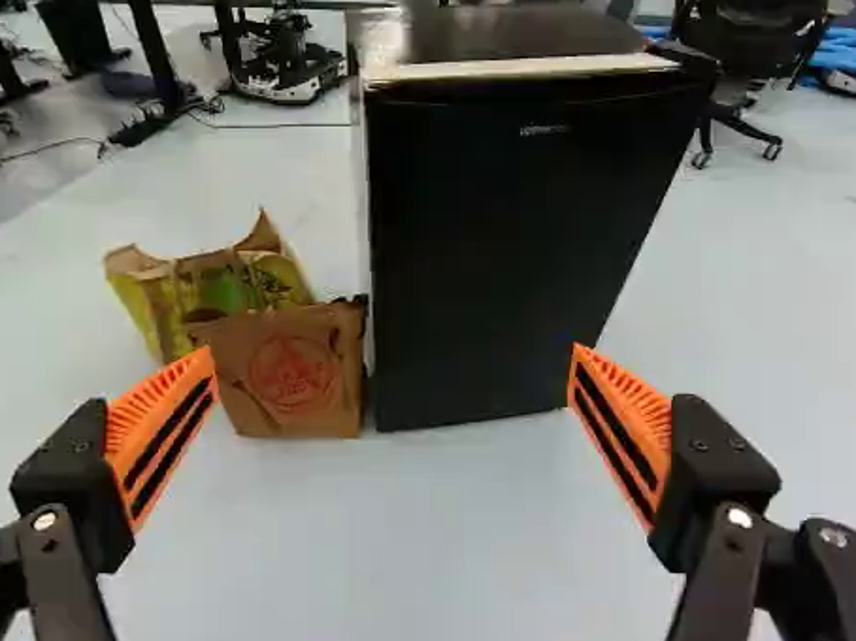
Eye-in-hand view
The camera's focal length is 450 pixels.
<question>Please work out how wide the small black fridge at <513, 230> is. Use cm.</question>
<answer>roughly 44.6cm</answer>
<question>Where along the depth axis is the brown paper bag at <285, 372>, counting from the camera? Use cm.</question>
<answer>roughly 94.0cm</answer>
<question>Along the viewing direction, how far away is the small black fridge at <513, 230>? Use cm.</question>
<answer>roughly 67.5cm</answer>
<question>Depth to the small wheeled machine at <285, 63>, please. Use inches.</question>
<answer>roughly 96.6in</answer>
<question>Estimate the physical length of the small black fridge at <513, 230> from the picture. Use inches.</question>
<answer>roughly 32.4in</answer>
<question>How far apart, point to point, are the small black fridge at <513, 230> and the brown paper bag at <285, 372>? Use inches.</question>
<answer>roughly 21.9in</answer>
